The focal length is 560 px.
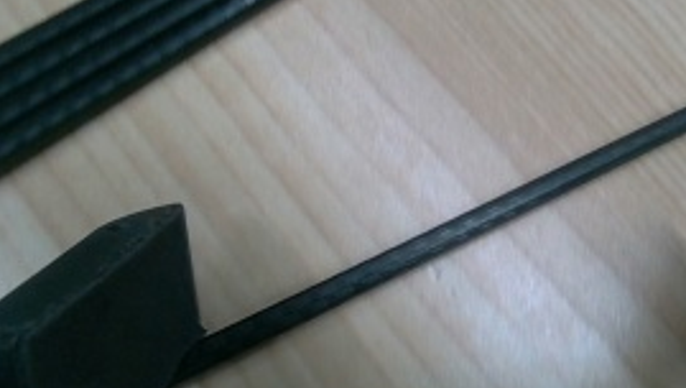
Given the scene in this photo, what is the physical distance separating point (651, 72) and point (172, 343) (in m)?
0.102

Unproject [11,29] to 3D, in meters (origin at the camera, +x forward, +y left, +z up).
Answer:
(0.119, 0.065, 0.033)

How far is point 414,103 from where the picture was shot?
0.109m

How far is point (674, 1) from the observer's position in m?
0.112

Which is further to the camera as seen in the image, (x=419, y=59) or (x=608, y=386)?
(x=419, y=59)

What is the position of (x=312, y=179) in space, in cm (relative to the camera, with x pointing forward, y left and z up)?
(10.5, 0.5, 0.3)

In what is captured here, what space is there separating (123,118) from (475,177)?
0.068 m

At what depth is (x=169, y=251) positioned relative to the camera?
79 mm

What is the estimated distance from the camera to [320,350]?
0.096 meters

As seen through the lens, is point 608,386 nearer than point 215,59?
Yes

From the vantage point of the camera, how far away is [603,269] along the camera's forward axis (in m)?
0.096

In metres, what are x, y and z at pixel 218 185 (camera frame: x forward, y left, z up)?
(0.106, 0.023, 0.002)

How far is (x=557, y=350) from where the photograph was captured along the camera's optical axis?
93 millimetres

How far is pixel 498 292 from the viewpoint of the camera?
0.097m

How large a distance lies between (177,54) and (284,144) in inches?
1.09

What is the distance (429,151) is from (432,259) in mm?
21

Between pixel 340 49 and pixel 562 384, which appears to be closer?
pixel 562 384

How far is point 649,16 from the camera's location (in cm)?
11.1

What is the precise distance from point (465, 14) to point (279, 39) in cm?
3.9

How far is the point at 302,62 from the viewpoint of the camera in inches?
4.44

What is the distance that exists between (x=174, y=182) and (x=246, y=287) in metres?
0.024
